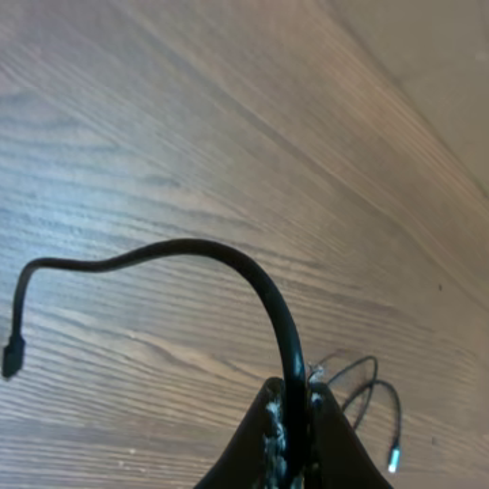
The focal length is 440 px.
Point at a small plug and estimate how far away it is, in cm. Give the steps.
Location: (12, 352)
Edge pixels: (11, 377), (15, 336)
Size in the image = sqrt((15 - 11)^2 + (377 - 336)^2) = 41 px
True size: about 2.6 cm
Distance from the camera = focal length * true size / size in the image = 440 * 2.6 / 41 = 27.9 cm
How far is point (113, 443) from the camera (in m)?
0.32
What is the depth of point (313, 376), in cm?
46.4
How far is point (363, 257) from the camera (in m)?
0.52
